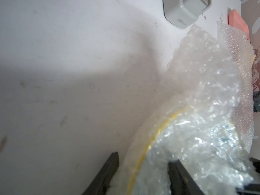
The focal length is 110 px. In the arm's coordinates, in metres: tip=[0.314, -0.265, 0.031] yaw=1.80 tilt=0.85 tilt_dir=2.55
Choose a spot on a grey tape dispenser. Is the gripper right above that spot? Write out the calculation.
Grey tape dispenser: pixel (185, 13)
Where the gripper would land: (130, 151)
Error right in the image ~ 0.064 m
Error up in the image ~ 0.150 m
Image right, in the arm's axes = (cos(yaw), sin(yaw)) = (cos(1.80), sin(1.80)) = (-0.227, 0.974)
Image up, in the arm's axes = (-sin(yaw), cos(yaw)) = (-0.974, -0.227)
Move = error right * image right + error up * image up = 0.064 * (-0.227, 0.974) + 0.150 * (-0.974, -0.227) = (-0.161, 0.028) m
Target = tip + move = (0.314, -0.265) + (-0.161, 0.028) = (0.153, -0.237) m
Distance to move = sqrt((-0.161)**2 + 0.028**2) = 0.163 m
Lined up (within 0.02 m)? 0.163 >= 0.02, so no
